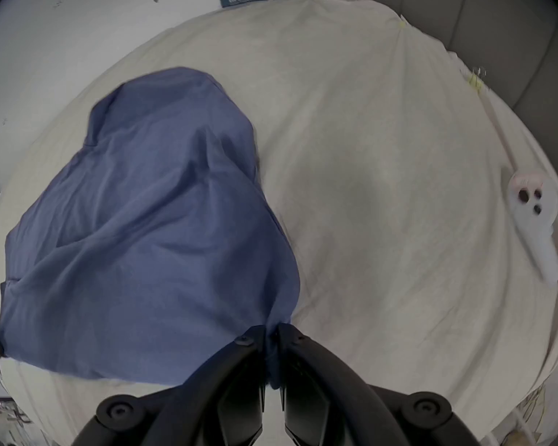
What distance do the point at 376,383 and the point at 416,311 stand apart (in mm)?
58

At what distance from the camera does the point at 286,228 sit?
0.472 feet

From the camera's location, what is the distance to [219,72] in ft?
0.732

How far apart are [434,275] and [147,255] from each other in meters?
0.224

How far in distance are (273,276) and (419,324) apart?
11.0 cm

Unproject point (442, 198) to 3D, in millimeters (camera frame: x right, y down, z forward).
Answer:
(134, -22, 135)

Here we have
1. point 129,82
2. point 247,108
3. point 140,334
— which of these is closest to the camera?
point 140,334

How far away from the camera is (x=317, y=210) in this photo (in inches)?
5.69

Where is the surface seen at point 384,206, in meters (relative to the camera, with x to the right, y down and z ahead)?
(0.077, -0.013, 0.139)

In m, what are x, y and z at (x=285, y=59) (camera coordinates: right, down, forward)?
(0.010, -0.211, 0.212)

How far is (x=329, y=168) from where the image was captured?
0.153 m

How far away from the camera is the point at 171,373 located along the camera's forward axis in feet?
0.389

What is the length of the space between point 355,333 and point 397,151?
0.145 meters

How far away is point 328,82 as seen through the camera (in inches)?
7.25

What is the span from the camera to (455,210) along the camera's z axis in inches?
5.14

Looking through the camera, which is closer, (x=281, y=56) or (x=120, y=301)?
(x=120, y=301)

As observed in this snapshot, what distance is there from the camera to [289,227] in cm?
14.4

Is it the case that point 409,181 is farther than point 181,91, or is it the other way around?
point 181,91

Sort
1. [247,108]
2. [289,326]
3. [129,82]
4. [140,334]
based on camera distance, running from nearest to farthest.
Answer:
[289,326], [140,334], [247,108], [129,82]

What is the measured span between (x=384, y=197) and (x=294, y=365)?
12.7 cm

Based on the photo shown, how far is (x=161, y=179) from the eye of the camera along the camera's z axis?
162 mm

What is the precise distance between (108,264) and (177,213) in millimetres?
91

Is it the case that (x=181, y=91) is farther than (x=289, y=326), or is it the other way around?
(x=181, y=91)
